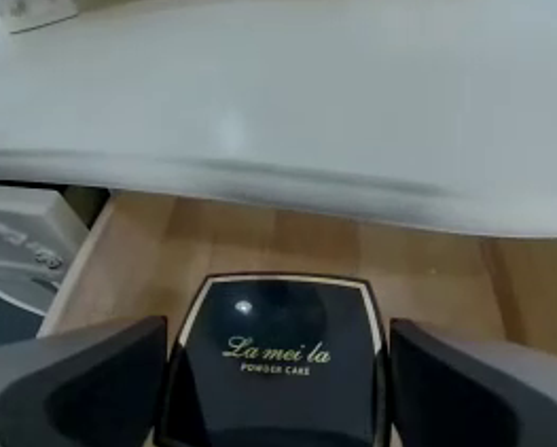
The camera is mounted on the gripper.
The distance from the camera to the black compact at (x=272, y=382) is 8.5 centimetres.
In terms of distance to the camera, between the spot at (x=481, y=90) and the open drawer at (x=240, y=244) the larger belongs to the open drawer at (x=240, y=244).
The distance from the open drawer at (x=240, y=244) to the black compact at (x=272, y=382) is 20.0 centimetres.
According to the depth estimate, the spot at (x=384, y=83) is 17.8 centimetres from the camera.
